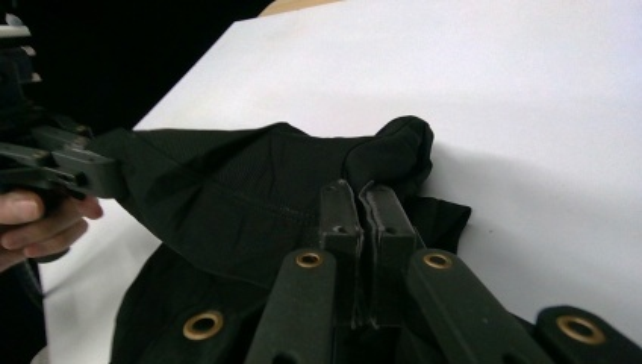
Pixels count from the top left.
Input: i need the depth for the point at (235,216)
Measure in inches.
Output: 7 inches
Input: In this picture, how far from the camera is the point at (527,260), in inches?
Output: 6 inches
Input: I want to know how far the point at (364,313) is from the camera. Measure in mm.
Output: 85 millimetres
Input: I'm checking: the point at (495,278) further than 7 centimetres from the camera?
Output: yes
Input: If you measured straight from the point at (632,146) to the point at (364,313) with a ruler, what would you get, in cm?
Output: 15 centimetres
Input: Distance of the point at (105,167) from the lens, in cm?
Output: 18 centimetres
